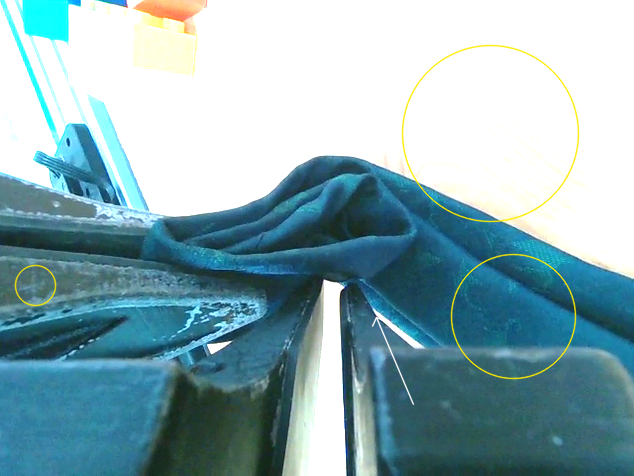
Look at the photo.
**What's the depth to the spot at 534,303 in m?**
The picture puts the spot at 534,303 at a depth of 0.112m.

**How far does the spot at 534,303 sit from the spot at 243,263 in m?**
In the real scene, the spot at 243,263 and the spot at 534,303 are separated by 0.079m, point to point.

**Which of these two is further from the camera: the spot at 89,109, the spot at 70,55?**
Between the spot at 89,109 and the spot at 70,55, the more distant from the lens is the spot at 89,109.

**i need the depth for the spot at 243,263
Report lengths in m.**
The camera is separated from the spot at 243,263 by 0.098m.

